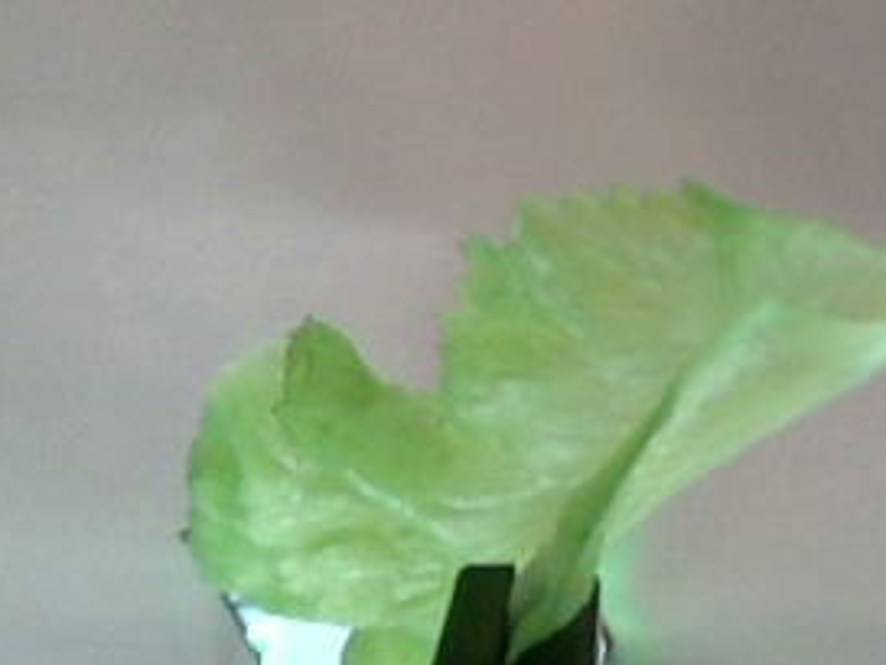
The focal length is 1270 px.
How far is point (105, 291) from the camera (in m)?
0.478
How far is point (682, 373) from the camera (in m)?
0.151
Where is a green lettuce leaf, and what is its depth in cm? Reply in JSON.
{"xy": [643, 330], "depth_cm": 16.8}
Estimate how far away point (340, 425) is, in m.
0.155
